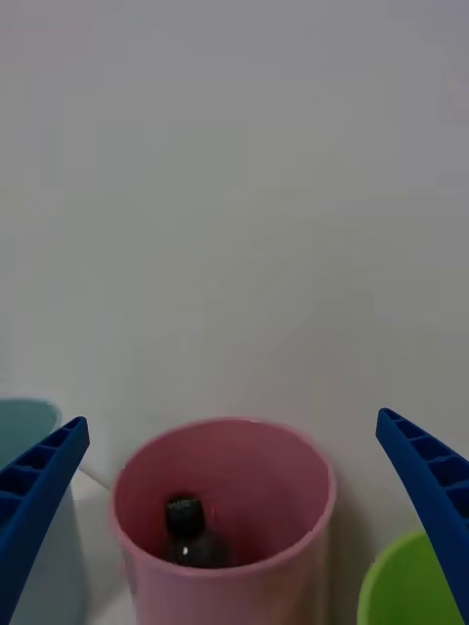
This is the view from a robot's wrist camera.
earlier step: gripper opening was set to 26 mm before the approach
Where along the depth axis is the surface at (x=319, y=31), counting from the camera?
about 24.6 centimeters
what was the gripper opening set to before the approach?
it was set to 26 mm.
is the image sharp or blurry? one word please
blurry
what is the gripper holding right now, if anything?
nothing, it's empty
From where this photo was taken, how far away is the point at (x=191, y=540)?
about 32.8 centimeters
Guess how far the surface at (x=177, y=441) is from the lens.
about 34.7 centimeters
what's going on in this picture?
a gripper with two blue fingers is open in front of a few colourful round containers by a pale wall, and the pink one has a small dark-capped bottle in it.
